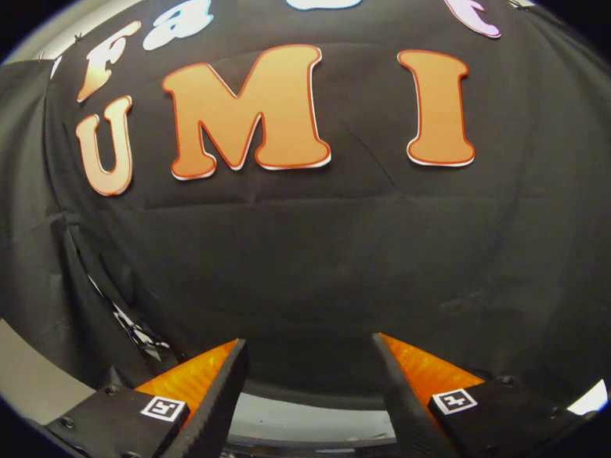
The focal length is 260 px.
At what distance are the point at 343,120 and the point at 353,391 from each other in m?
1.080

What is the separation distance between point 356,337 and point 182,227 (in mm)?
585

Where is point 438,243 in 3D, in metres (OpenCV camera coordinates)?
(0.292, 0.033, 0.511)

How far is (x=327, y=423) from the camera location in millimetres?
904

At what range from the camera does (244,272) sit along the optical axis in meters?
0.628

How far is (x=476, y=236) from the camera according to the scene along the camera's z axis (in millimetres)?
492

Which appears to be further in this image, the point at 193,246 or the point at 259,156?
the point at 193,246

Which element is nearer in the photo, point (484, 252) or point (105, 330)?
point (484, 252)

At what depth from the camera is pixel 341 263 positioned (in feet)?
1.850

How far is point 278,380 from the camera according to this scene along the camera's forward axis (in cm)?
90.0

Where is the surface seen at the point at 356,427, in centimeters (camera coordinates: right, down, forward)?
(24.5, 109.2, 85.7)

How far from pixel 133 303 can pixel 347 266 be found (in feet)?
3.196

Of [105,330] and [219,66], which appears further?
[105,330]

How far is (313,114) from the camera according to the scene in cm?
45.9

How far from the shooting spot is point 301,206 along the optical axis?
530mm

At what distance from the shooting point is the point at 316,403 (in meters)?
0.954

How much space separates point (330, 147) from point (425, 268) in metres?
0.368
